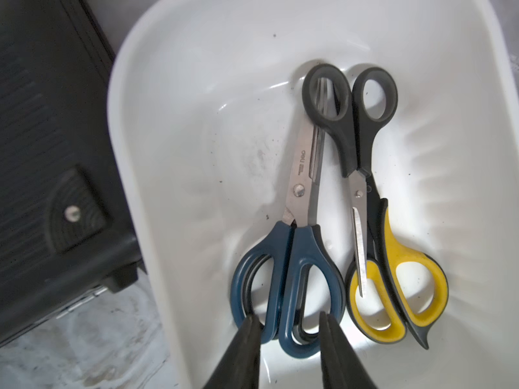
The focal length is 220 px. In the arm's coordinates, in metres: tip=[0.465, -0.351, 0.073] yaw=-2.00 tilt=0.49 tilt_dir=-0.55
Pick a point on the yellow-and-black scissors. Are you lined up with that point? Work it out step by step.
Yellow-and-black scissors: pixel (392, 256)
Going straight down, the gripper lands at: (289, 301)
Offset right in the picture ≈ 0.066 m
Offset up in the picture ≈ 0.018 m
Picture right, in the arm's axes = (cos(yaw), sin(yaw)) = (cos(-2.00), sin(-2.00)) = (-0.416, -0.909)
Picture up, in the arm's axes = (-sin(yaw), cos(yaw)) = (0.909, -0.416)
Move = offset right · picture right + offset up · picture up = 0.066 · (-0.416, -0.909) + 0.018 · (0.909, -0.416) = (-0.011, -0.067) m
Target = tip + move = (0.465, -0.351) + (-0.011, -0.067) = (0.454, -0.418) m
Distance to move = √((-0.011)² + (-0.067)²) = 0.068 m
Lined up (within 0.02 m)? 0.068 ≥ 0.02, so no
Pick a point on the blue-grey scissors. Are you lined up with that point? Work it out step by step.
Blue-grey scissors: pixel (298, 209)
Going straight down, the gripper lands at: (289, 301)
Offset right in the picture ≈ 0.007 m
Offset up in the picture ≈ 0.046 m
Picture right, in the arm's axes = (cos(yaw), sin(yaw)) = (cos(-2.00), sin(-2.00)) = (-0.416, -0.909)
Picture up, in the arm's axes = (-sin(yaw), cos(yaw)) = (0.909, -0.416)
Move = offset right · picture right + offset up · picture up = 0.007 · (-0.416, -0.909) + 0.046 · (0.909, -0.416) = (0.039, -0.025) m
Target = tip + move = (0.465, -0.351) + (0.039, -0.025) = (0.504, -0.376) m
Distance to move = √(0.039² + (-0.025)²) = 0.046 m
Lined up (within 0.02 m)? 0.046 ≥ 0.02, so no
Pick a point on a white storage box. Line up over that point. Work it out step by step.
White storage box: pixel (202, 84)
Going straight down, the gripper lands at: (289, 301)
Offset right in the picture ≈ -0.047 m
Offset up in the picture ≈ 0.112 m
Picture right, in the arm's axes = (cos(yaw), sin(yaw)) = (cos(-2.00), sin(-2.00)) = (-0.416, -0.909)
Picture up, in the arm's axes = (-sin(yaw), cos(yaw)) = (0.909, -0.416)
Move = offset right · picture right + offset up · picture up = -0.047 · (-0.416, -0.909) + 0.112 · (0.909, -0.416) = (0.121, -0.004) m
Target = tip + move = (0.465, -0.351) + (0.121, -0.004) = (0.586, -0.355) m
Distance to move = √(0.121² + (-0.004)²) = 0.121 m
Lined up already (within 0.02 m)? 0.121 ≥ 0.02, so no
